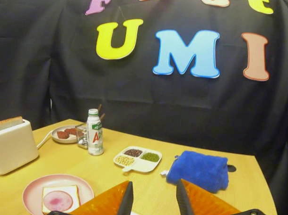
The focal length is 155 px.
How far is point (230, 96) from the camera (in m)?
0.71
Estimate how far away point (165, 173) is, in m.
0.49
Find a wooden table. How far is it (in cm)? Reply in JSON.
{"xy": [113, 167], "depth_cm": 52.0}
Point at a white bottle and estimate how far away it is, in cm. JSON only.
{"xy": [94, 132], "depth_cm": 55.2}
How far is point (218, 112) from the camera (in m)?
0.75
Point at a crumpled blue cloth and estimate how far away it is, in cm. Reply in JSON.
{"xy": [199, 170], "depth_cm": 43.5}
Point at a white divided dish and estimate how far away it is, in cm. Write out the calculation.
Pixel: (137, 159)
Opposite edges: (114, 159), (160, 160)
Span in the image = √((160 − 114)² + (160 − 159)²) = 46 px
Physical span ≈ 17.3 cm
Depth = focal length × physical span / span in the image = 155 × 17.3 / 46 = 58.3 cm
